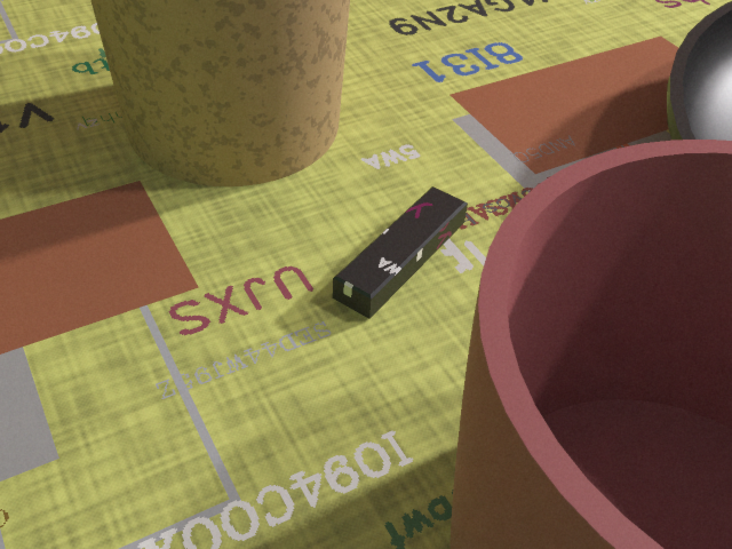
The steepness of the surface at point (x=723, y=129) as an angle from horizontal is 25 degrees.
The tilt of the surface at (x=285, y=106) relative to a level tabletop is 87 degrees.
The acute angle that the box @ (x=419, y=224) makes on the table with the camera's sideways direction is 54 degrees.
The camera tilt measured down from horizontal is 45 degrees.
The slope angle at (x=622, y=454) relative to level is 0 degrees.
